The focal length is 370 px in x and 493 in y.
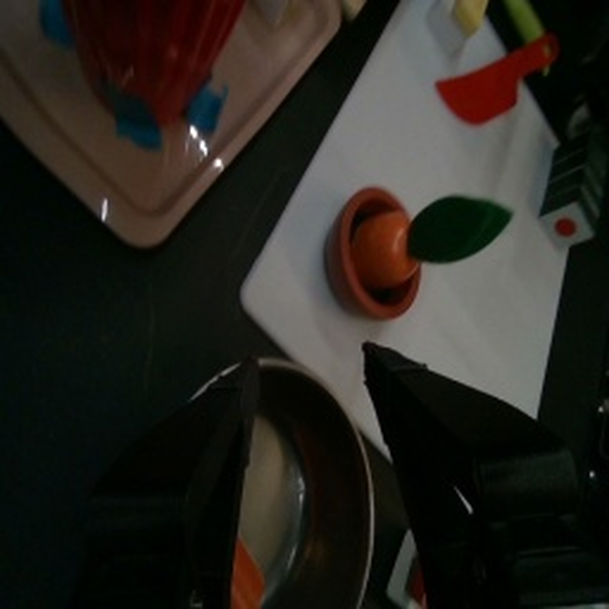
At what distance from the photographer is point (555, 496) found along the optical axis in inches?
2.82

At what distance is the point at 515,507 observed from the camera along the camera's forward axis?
0.234 feet

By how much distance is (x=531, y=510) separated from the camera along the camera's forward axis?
0.07 meters

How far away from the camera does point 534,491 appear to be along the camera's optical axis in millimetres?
72

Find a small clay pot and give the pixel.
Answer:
(341, 270)

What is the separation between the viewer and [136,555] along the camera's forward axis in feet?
0.23

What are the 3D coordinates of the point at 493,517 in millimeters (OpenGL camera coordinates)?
(36, -30, -71)

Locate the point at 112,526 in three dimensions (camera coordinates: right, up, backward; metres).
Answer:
(-0.036, -0.031, -0.069)

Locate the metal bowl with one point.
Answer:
[305, 465]

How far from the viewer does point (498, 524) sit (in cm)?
7.1

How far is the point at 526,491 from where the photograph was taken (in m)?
0.07

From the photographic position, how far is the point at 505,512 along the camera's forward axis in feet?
0.23
